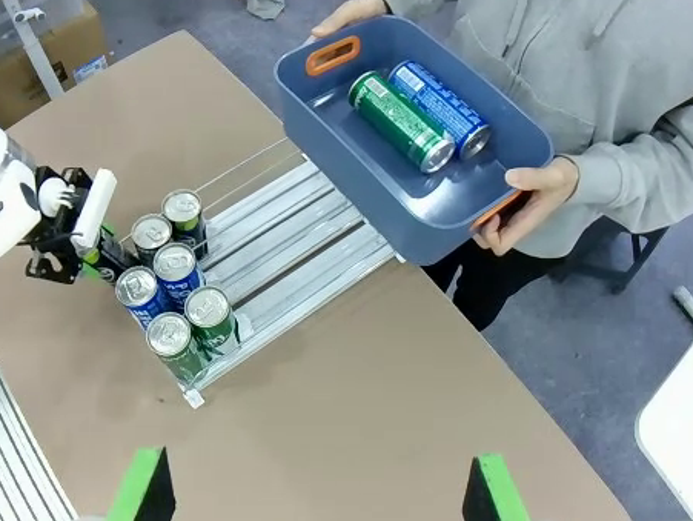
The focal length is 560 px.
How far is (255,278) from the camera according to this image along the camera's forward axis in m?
0.782

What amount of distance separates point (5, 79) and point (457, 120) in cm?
189.0

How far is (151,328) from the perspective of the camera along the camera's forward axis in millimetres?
596

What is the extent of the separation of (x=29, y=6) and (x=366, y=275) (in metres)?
1.654

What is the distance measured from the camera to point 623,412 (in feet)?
5.431

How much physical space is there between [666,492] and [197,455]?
163.3 cm

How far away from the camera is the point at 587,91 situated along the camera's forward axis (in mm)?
581

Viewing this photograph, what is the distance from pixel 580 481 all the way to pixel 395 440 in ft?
0.896

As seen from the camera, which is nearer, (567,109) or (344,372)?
(567,109)

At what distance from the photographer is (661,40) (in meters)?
0.476

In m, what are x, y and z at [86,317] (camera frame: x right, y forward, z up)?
(-0.379, 0.744, -0.078)

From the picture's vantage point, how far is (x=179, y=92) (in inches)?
37.24

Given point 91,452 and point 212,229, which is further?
point 212,229

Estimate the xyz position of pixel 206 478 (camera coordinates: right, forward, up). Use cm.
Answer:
(-17.8, 65.6, -27.9)

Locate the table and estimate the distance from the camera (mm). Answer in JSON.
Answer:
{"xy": [403, 435], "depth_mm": 698}

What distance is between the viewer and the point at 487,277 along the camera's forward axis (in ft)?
3.429

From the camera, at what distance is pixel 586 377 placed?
1.703 metres

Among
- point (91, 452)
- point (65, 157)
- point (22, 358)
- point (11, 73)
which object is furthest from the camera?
point (11, 73)
